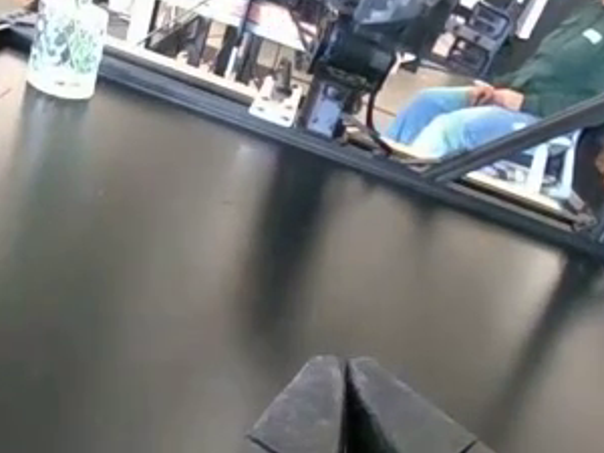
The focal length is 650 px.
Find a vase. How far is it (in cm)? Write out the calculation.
Pixel: (67, 51)
Edges: (34, 40), (101, 53)
Span in pixels = √((101 - 34)² + (53 - 40)²) = 68 px
True span ≈ 6.2 cm
Depth = focal length · true span / span in pixels = 650 · 6.2 / 68 = 59.3 cm
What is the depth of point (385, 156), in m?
0.752
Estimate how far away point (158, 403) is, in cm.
32.5
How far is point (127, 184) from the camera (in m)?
0.523
